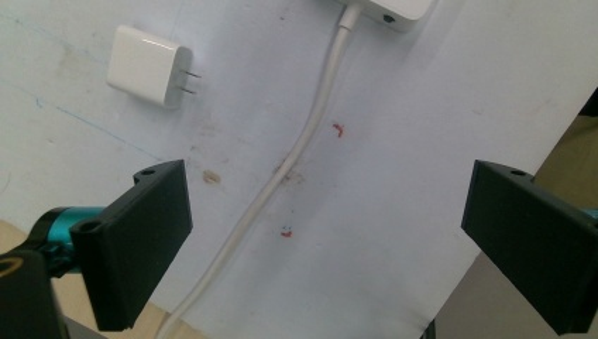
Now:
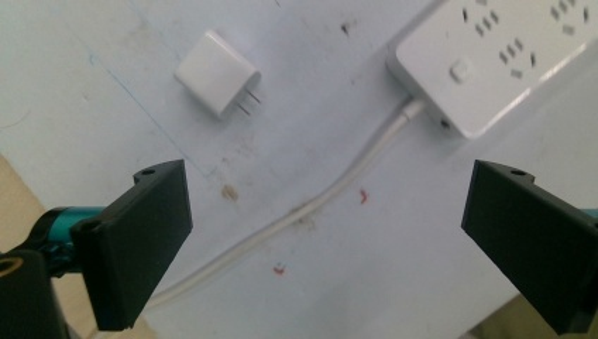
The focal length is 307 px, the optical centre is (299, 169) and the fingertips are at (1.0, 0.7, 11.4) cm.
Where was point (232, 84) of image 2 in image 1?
[163, 70]
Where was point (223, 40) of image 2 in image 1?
[138, 30]
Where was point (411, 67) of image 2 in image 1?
out of view
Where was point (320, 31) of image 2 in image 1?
out of view
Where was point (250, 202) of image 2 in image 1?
[233, 178]
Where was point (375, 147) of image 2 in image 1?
[329, 74]
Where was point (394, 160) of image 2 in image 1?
[354, 79]
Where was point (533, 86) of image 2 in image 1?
out of view
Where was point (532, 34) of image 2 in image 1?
out of view
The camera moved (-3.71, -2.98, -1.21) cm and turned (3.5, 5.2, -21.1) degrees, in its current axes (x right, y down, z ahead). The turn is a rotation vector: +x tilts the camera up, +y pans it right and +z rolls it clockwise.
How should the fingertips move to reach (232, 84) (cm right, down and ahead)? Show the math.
Same point in image 1: (163, 70)
Lens distortion: small
Without the rotation = (163, 70) rotated by (-3.5, -5.2, 21.1) degrees = (175, 39)
Disparity in x = 175 - 232 = -57 px
Pixels from centre = 175 - 299 = -124 px
Depth = (focal length * move right - pixels from centre * move ahead) / disparity = (307 * (-3.71) - (-124) * (-1.21)) / (-57) = (-1138.97 - 150.04) / (-57) = -1289.01 / (-57) = 22.6 cm
Right of the camera = (x - centre x) * depth / focal length = (232 - 299) * 22.6 / 307 = -4.9 cm
Down from the camera = (y - centre y) * depth / focal length = (84 - 169) * 22.6 / 307 = -6.3 cm
From the fingertips = (right, down, depth) - fingertips = (-4.9, -6.3, 22.6) - (1.0, 0.7, 11.4) = (-5.9, -7.0, 11.2) cm
Would closing now pinch that exact spot? no
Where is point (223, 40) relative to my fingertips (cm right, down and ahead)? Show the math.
Same point in image 1: (138, 30)
Lens distortion: small
Without the rotation = (138, 30) rotated by (-3.5, -5.2, 21.1) degrees = (167, -8)
Disparity in x = 167 - 223 = -56 px
Pixels from centre = 167 - 299 = -132 px
Depth = (focal length * move right - pixels from centre * move ahead) / disparity = (307 * (-3.71) - (-132) * (-1.21)) / (-56) = (-1138.97 - 159.72) / (-56) = -1298.69 / (-56) = 23.2 cm
Right of the camera = (x - centre x) * depth / focal length = (223 - 299) * 23.2 / 307 = -5.7 cm
Down from the camera = (y - centre y) * depth / focal length = (40 - 169) * 23.2 / 307 = -9.7 cm
From the fingertips = (right, down, depth) - fingertips = (-5.7, -9.7, 23.2) - (1.0, 0.7, 11.4) = (-6.7, -10.4, 11.8) cm
Would closing now pinch that exact spot? no
